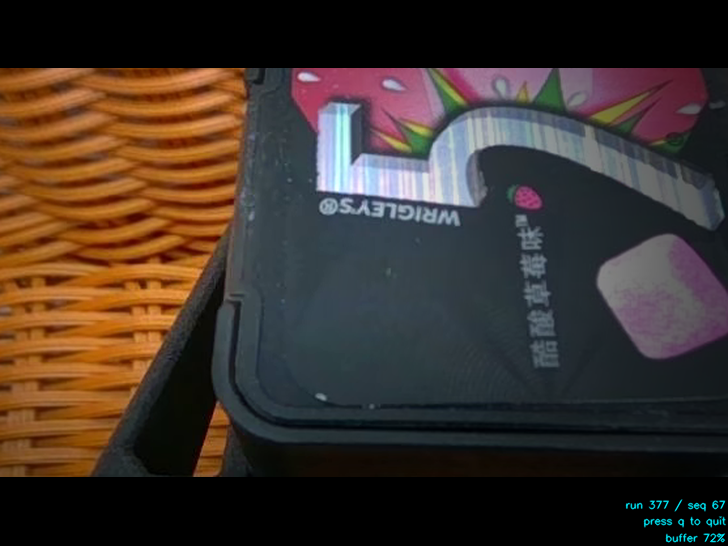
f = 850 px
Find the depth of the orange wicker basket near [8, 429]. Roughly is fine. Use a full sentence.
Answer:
The range from the camera to the orange wicker basket near [8, 429] is 18 cm.
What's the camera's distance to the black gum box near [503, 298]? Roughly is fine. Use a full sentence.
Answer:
The estimated depth of the black gum box near [503, 298] from the camera is 6 cm.
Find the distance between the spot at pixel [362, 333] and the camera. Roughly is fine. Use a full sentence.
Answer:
The spot at pixel [362, 333] has a depth from the camera of 6 cm.
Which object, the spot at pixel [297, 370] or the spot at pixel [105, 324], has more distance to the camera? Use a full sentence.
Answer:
Between the spot at pixel [297, 370] and the spot at pixel [105, 324], the more distant from the lens is the spot at pixel [105, 324].
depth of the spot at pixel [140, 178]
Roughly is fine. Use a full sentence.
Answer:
The camera is separated from the spot at pixel [140, 178] by 17 cm.
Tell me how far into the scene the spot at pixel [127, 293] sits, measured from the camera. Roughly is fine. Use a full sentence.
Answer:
The spot at pixel [127, 293] sits 19 cm from the camera.
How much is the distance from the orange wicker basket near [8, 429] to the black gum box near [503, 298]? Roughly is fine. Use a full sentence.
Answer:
A string stretched from the orange wicker basket near [8, 429] to the black gum box near [503, 298] would measure 15 cm.
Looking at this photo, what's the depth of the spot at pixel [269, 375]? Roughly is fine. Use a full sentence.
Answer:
The spot at pixel [269, 375] sits 6 cm from the camera.
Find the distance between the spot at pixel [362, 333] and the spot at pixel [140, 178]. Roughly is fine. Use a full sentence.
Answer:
The spot at pixel [140, 178] lies at a distance from the spot at pixel [362, 333] of about 12 cm.
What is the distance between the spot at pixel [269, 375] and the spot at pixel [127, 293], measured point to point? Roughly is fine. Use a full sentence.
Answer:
Going straight from the spot at pixel [269, 375] to the spot at pixel [127, 293] covers 13 cm.
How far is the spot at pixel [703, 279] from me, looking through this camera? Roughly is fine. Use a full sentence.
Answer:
The distance between the lens and the spot at pixel [703, 279] is 6 cm.
